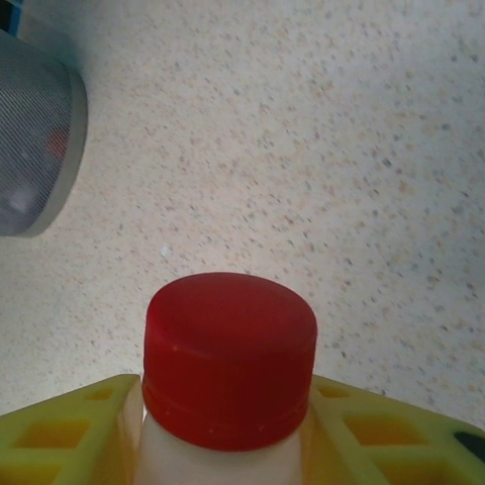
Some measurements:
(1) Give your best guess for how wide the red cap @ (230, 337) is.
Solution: approx. 2.8 cm
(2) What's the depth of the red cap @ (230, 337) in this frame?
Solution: approx. 5.9 cm
